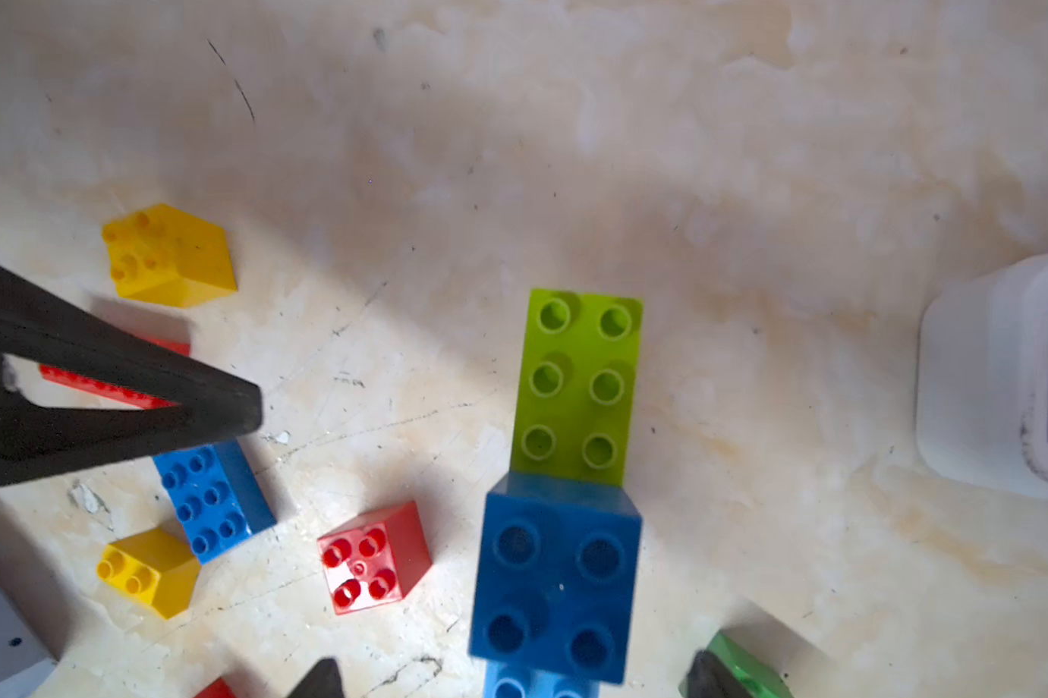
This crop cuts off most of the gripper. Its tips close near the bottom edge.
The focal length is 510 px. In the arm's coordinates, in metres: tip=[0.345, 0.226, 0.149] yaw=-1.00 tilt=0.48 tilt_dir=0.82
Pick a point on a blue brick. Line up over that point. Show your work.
Blue brick: at (562, 530)
Spot straight below the gripper: (511, 677)
Offset right in the picture ≈ 0.010 m
Offset up in the picture ≈ 0.027 m
Picture right, in the arm's axes = (cos(yaw), sin(yaw)) = (cos(-1.00), sin(-1.00)) = (0.540, -0.841)
Picture up, in the arm's axes = (-sin(yaw), cos(yaw)) = (0.841, 0.540)
Move = offset right × picture right + offset up × picture up = 0.010 × (0.540, -0.841) + 0.027 × (0.841, 0.540) = (0.028, 0.006) m
Target = tip + move = (0.345, 0.226) + (0.028, 0.006) = (0.373, 0.232) m
Length of the move = √(0.028² + 0.006²) = 0.029 m
Lined up to begin with (within 0.02 m)? 0.029 ≥ 0.02, so no
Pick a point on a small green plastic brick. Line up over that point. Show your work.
Small green plastic brick: at (583, 331)
Spot straight below the gripper: (511, 677)
Offset right in the picture ≈ 0.015 m
Offset up in the picture ≈ 0.069 m
Picture right, in the arm's axes = (cos(yaw), sin(yaw)) = (cos(-1.00), sin(-1.00)) = (0.540, -0.841)
Picture up, in the arm's axes = (-sin(yaw), cos(yaw)) = (0.841, 0.540)
Move = offset right × picture right + offset up × picture up = 0.015 × (0.540, -0.841) + 0.069 × (0.841, 0.540) = (0.066, 0.025) m
Target = tip + move = (0.345, 0.226) + (0.066, 0.025) = (0.411, 0.251) m
Length of the move = √(0.066² + 0.025²) = 0.071 m
Lined up to begin with (within 0.02 m)? 0.071 ≥ 0.02, so no
